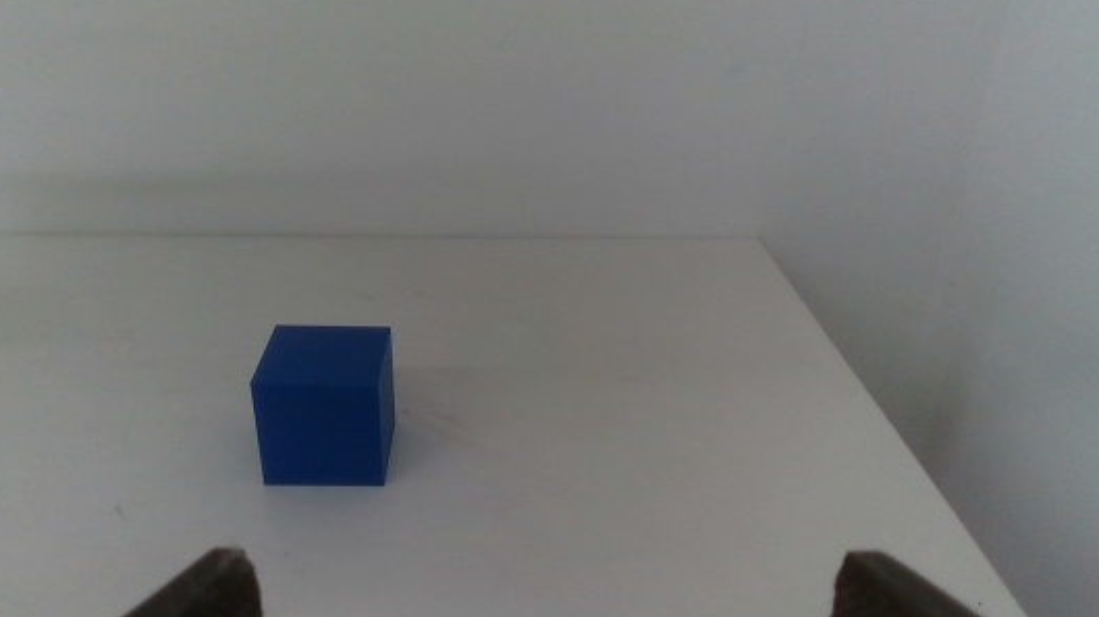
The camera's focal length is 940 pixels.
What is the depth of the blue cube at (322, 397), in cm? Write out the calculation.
Actual size ≈ 6.9 cm
Edges: (322, 327), (322, 485)
Size in the image = 485 − 327 = 158 px
Distance = focal length × actual size / size in the image = 940 × 6.9 / 158 = 41.1 cm
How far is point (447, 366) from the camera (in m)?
0.500
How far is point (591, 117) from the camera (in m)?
0.626
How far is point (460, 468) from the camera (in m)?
0.421
